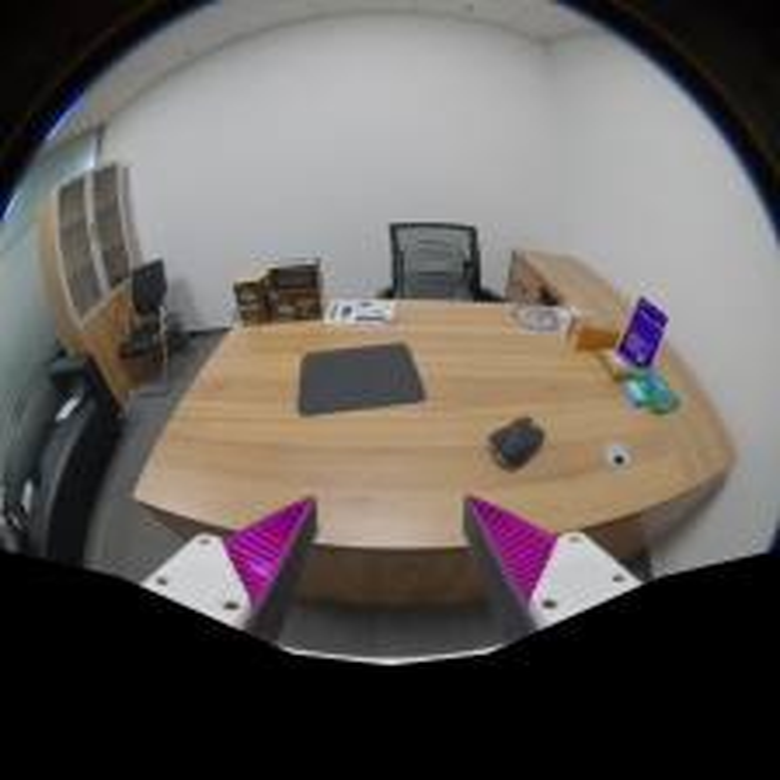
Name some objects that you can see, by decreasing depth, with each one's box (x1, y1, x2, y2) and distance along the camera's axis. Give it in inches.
- black chair: [118, 258, 192, 397]; 74.0 in
- wooden cabinet: [505, 251, 564, 306]; 53.1 in
- black chair: [376, 223, 501, 303]; 48.1 in
- white paper booklet: [324, 299, 393, 324]; 35.2 in
- white paper booklet: [512, 303, 582, 331]; 33.9 in
- brown cardboard box: [268, 258, 324, 320]; 31.2 in
- brown cardboard box: [233, 272, 272, 324]; 29.9 in
- orange box: [568, 317, 620, 352]; 27.7 in
- black mouse pad: [299, 345, 425, 418]; 26.2 in
- black computer mouse: [488, 418, 543, 470]; 18.5 in

